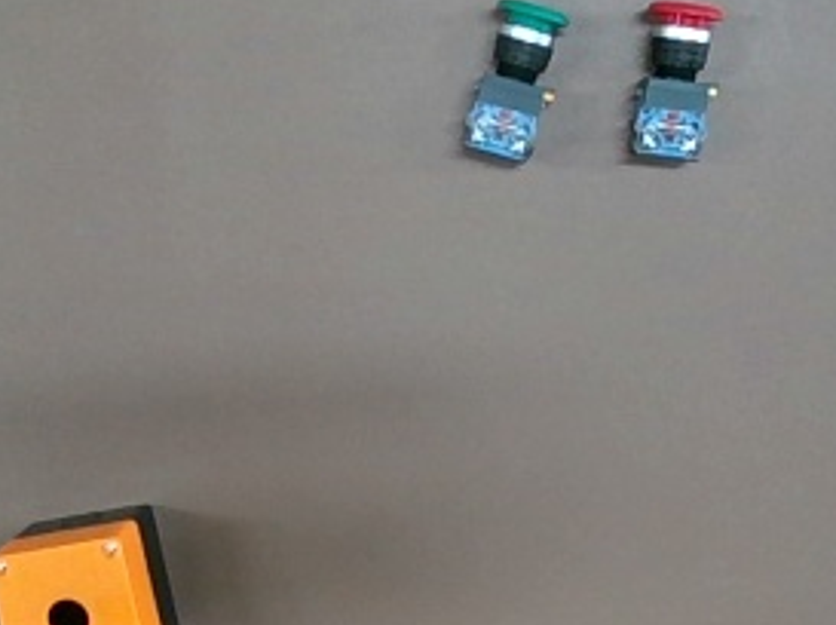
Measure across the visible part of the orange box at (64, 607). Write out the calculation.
Physical size ≈ 8.6 cm
Endpoints: (0, 622), (167, 584)
Size in the image = √((167 - 0)² + (622 - 584)²) = 171 px
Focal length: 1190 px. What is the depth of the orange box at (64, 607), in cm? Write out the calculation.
Depth = focal length × physical size / size in the image = 1190 × 8.6 / 171 = 59.8 cm
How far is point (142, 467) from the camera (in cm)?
66.2
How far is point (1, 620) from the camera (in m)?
0.61
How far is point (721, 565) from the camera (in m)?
0.67
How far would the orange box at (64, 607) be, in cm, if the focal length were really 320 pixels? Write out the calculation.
Depth = focal length × physical size / size in the image = 320 × 8.6 / 171 = 16.1 cm
